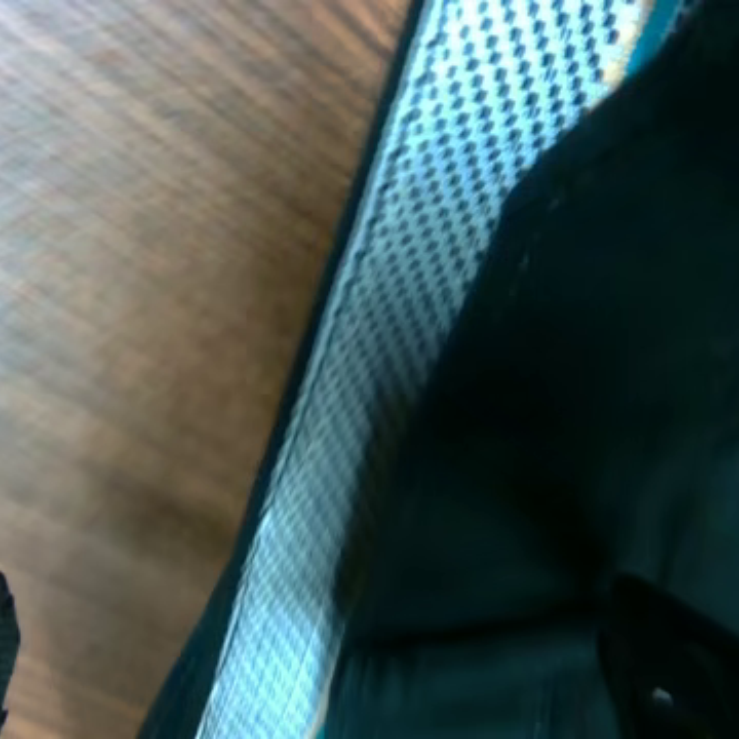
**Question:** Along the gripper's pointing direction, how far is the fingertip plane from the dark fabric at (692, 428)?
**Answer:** Approx. 3.0 cm

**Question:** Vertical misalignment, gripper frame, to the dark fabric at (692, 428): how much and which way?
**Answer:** 1.2 cm up

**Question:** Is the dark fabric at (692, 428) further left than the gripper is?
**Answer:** No

